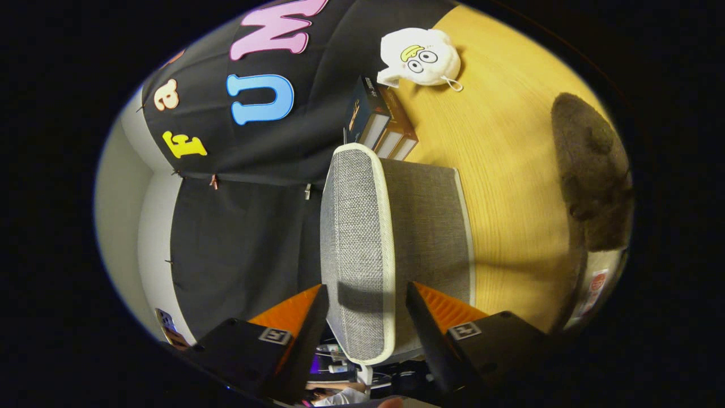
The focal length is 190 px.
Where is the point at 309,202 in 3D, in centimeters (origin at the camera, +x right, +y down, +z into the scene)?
(-34.2, -6.2, 105.6)

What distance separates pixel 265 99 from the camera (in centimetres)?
53.0

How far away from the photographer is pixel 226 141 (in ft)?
2.316

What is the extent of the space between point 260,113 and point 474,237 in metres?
0.884

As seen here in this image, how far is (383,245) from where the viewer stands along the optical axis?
0.430ft

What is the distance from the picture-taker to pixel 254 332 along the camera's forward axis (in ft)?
0.186

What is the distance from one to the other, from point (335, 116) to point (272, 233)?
2.533 feet

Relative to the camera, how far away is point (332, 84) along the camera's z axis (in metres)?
0.512

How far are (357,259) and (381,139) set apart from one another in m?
0.281

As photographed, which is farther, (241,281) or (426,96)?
(241,281)

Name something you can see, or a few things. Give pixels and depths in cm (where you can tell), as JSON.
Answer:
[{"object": "wooden table", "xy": [510, 170], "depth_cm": 16.2}, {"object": "side panel", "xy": [354, 249], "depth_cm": 14.1}, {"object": "brown fuzzy shoe", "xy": [592, 170]}, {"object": "white plush toy", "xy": [422, 56]}]

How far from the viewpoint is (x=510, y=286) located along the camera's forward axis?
14.6cm

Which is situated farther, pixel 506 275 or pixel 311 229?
pixel 311 229

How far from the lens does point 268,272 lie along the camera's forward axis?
2.877 ft

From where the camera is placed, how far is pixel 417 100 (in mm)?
330

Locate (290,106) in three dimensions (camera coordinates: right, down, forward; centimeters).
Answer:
(-31.1, -48.6, 59.4)

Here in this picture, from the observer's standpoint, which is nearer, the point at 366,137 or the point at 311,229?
the point at 366,137

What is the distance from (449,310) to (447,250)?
113 millimetres
